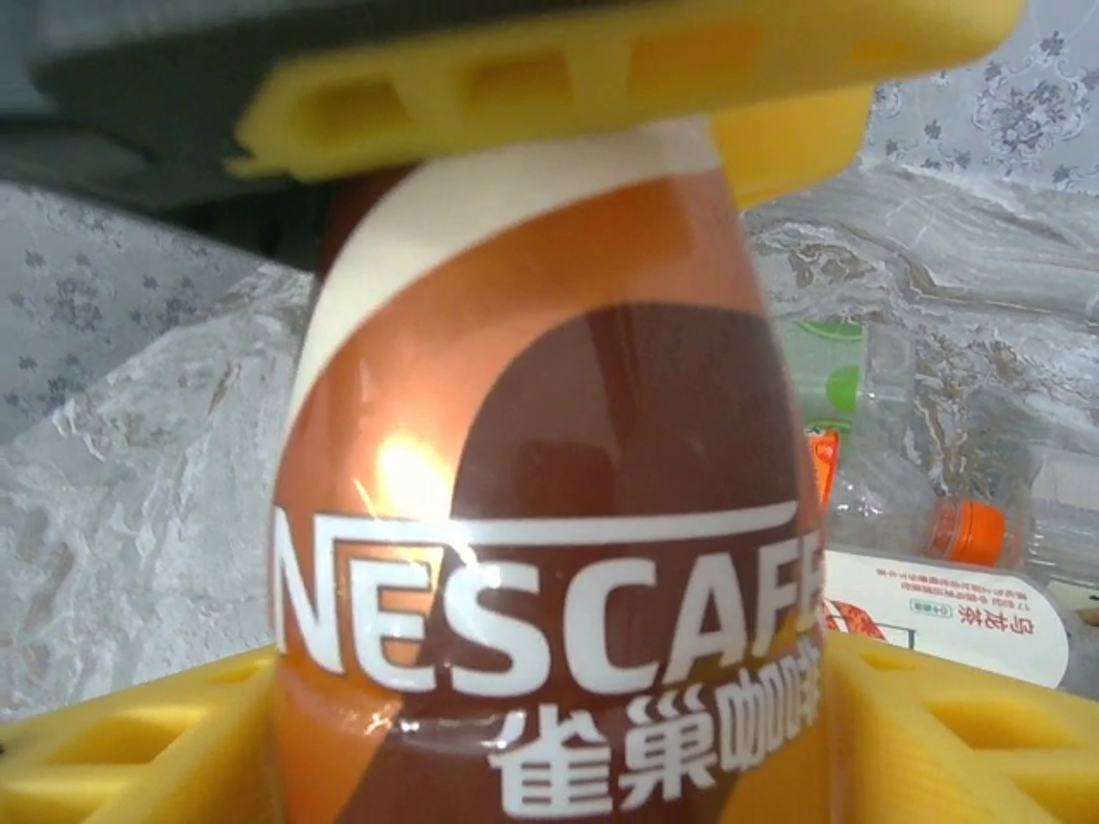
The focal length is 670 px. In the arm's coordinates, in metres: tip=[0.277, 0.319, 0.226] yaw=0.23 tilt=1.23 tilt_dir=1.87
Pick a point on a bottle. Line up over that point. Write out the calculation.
Bottle: pixel (546, 550)
Where the gripper would land: (559, 666)
Offset right in the picture ≈ 0.007 m
Offset up in the picture ≈ -0.009 m (measured parallel to the ground, though from here the point appears above the landing spot)
Picture right, in the arm's axes = (cos(yaw), sin(yaw)) = (cos(0.23), sin(0.23)) = (0.974, 0.228)
Picture up, in the arm's axes = (-sin(yaw), cos(yaw)) = (-0.228, 0.974)
Move = offset right · picture right + offset up · picture up = 0.007 · (0.974, 0.228) + (-0.009) · (-0.228, 0.974) = (0.009, -0.007) m
Goal = tip + move = (0.277, 0.319) + (0.009, -0.007) = (0.286, 0.312) m
Distance to move = √(0.009² + (-0.007)²) = 0.011 m
Already lined up (within 0.02 m)? 0.011 < 0.02, so yes
